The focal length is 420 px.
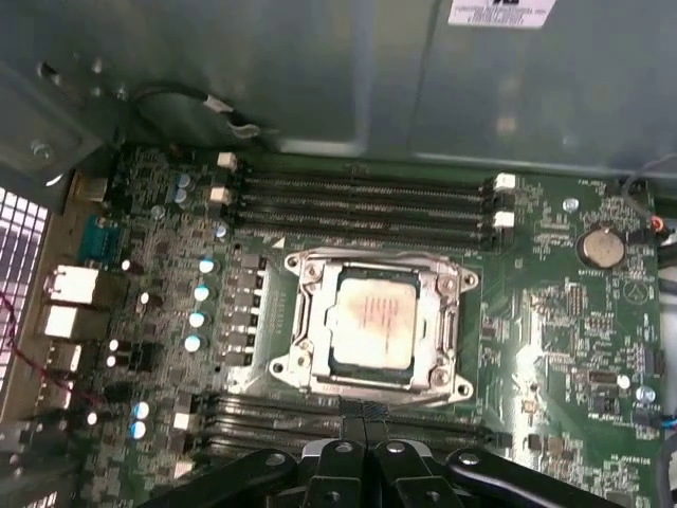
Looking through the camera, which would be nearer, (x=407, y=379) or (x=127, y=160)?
(x=407, y=379)

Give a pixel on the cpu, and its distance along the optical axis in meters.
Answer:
(370, 321), 0.212 meters

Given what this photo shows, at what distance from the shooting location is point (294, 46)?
160 millimetres

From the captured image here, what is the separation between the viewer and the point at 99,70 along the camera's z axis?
0.182 m

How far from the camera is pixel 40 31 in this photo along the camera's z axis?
0.501 feet

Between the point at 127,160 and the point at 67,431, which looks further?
the point at 127,160

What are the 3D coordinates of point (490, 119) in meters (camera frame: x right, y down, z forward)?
(0.070, -0.064, 0.189)

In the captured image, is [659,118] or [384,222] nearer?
[659,118]

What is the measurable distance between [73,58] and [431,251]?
186mm

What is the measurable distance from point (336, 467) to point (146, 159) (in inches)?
8.49

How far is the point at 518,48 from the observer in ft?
0.475

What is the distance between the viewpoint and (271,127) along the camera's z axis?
0.738 ft

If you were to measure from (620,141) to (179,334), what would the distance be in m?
0.240

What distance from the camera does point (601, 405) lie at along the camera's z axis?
202 mm

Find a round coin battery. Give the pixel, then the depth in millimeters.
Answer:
(600, 247), 214 millimeters

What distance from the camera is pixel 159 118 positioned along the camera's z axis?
0.706 feet

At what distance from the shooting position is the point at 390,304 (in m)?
0.213

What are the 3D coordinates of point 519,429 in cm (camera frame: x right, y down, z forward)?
(9.0, 8.3, 20.4)

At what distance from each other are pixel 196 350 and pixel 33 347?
7.6 cm
